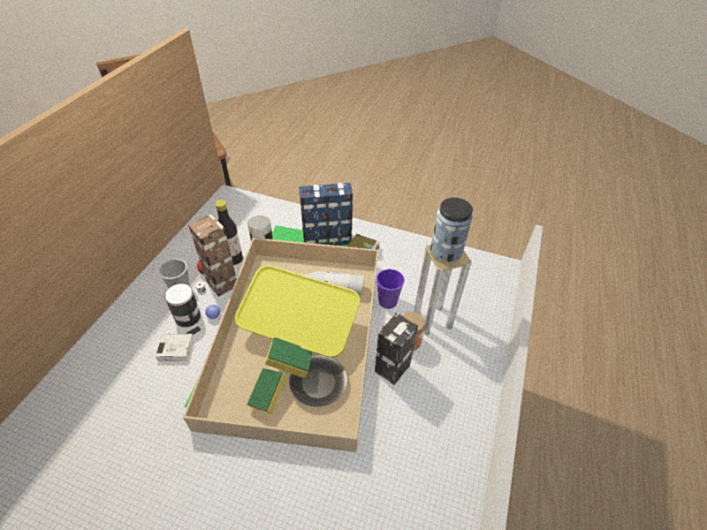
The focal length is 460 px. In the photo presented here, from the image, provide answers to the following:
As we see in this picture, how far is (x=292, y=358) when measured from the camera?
45.82 inches

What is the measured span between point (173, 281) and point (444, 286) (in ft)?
2.52

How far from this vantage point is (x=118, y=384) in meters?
1.19

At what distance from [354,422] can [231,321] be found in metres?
0.46

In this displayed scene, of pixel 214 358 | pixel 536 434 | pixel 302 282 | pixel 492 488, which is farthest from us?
pixel 536 434

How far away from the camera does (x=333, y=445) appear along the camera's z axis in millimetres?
1069

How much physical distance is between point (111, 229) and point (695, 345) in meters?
2.48

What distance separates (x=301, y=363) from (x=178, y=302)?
0.38 metres

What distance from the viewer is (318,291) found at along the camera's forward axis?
50.49 inches

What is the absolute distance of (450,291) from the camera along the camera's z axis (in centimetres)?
142.5

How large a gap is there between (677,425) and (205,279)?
1.94 metres

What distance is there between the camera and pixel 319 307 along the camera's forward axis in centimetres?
125.9

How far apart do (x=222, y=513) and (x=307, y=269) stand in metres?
0.72

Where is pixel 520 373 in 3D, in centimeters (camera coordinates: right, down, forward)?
(38.6, 24.9, 106.5)

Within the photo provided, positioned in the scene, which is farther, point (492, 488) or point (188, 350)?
point (188, 350)

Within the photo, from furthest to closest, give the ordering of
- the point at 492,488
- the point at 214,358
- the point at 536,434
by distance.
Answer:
1. the point at 536,434
2. the point at 214,358
3. the point at 492,488

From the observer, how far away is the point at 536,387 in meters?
2.00

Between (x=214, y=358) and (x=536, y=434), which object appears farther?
(x=536, y=434)

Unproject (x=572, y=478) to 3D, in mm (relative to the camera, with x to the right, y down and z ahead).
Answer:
(825, 805, 1743)

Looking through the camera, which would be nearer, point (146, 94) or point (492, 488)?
point (492, 488)

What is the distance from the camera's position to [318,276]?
1.37 meters

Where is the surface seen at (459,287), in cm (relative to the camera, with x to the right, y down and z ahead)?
(27.3, 5.8, 119.4)

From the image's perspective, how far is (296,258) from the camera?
4.923 feet
